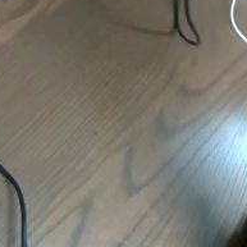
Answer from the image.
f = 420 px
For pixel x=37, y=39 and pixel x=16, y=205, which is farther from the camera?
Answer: Pixel x=37, y=39.
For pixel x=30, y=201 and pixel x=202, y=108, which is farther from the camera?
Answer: Pixel x=202, y=108.
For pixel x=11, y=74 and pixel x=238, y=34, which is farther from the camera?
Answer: Pixel x=238, y=34.
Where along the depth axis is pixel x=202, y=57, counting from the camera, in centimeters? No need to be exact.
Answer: 63 cm.
